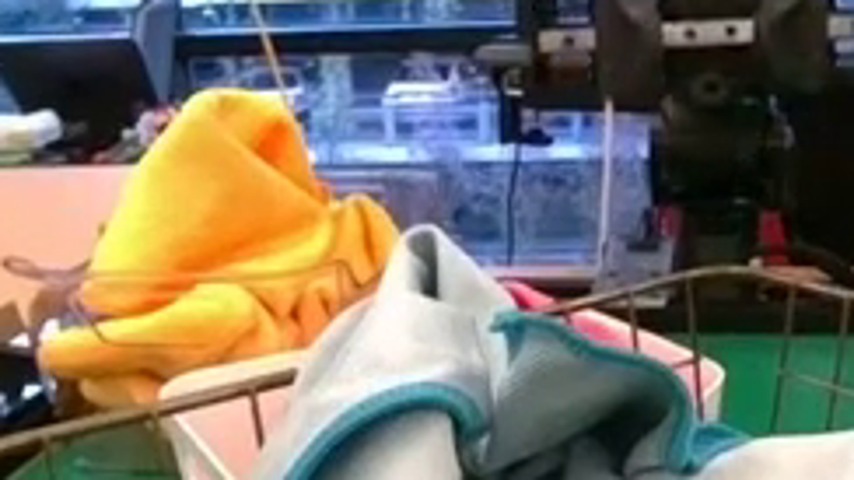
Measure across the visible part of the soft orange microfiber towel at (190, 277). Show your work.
True size ≈ 15.9 cm
Edges: (81, 380), (311, 164)
Apparent size = sqrt((311 - 81)^2 + (380 - 164)^2) = 316 px
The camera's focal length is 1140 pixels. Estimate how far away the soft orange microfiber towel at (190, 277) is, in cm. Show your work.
Depth = focal length * true size / apparent size = 1140 * 15.9 / 316 = 57.4 cm
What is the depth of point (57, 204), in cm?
116.6
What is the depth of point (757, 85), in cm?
56.7
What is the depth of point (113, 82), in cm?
225.6
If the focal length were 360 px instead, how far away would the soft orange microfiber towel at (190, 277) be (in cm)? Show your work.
Depth = focal length * true size / apparent size = 360 * 15.9 / 316 = 18.1 cm
